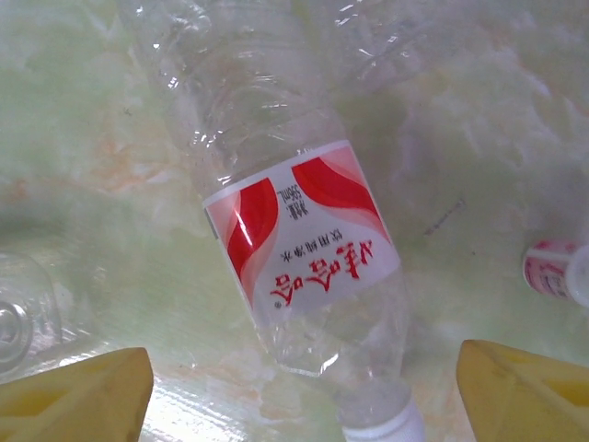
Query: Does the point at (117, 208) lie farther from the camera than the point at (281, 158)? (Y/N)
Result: Y
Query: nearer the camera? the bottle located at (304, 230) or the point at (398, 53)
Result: The bottle located at (304, 230)
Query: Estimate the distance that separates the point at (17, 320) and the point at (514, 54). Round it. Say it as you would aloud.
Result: Eleven inches
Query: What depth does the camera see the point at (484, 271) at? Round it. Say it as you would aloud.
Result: Seven inches
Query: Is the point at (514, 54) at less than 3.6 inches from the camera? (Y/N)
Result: N
